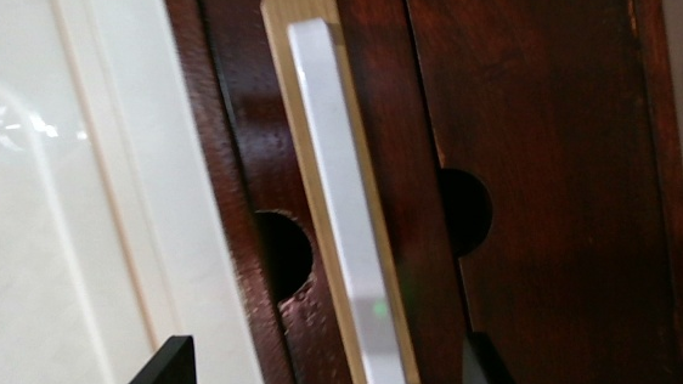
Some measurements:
Find the depth of the white bar handle seen at (338, 222). Use inches. Round it. Just the number. -> 7
up or down in the cam view to aim at the white bar handle seen at (338, 222) -> up
